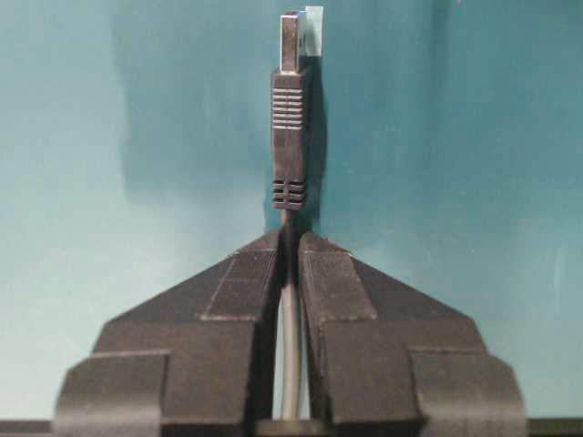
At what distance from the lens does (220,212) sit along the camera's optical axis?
159mm

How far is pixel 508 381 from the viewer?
7.8 cm

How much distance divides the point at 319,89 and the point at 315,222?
0.036 m

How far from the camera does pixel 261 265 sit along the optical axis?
0.408ft

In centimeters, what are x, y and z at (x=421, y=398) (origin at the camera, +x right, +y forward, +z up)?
(1.8, 7.8, -2.2)

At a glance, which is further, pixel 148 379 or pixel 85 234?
pixel 85 234

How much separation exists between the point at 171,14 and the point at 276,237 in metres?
0.058

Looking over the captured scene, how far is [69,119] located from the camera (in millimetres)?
150

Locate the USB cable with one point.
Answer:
[290, 137]

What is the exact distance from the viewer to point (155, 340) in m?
0.086

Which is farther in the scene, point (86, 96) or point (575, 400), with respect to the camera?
point (575, 400)

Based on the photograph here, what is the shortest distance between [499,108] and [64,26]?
10.6 cm

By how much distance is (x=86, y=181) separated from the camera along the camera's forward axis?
15.7cm

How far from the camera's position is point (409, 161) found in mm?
151

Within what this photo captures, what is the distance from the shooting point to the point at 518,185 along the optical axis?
0.502ft

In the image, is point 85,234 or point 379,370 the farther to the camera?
point 85,234

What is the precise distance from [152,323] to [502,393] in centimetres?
5.2

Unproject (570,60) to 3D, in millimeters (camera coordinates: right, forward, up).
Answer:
(67, 139, 39)
